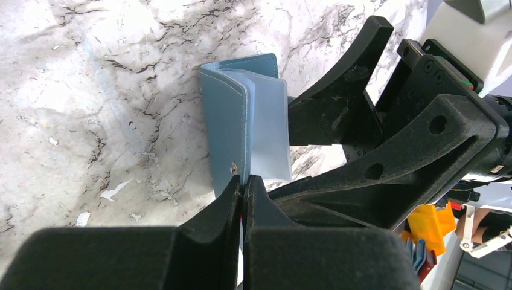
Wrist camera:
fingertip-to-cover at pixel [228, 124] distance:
34mm.
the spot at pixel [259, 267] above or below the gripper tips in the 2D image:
Below.
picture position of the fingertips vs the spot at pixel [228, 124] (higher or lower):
Lower.
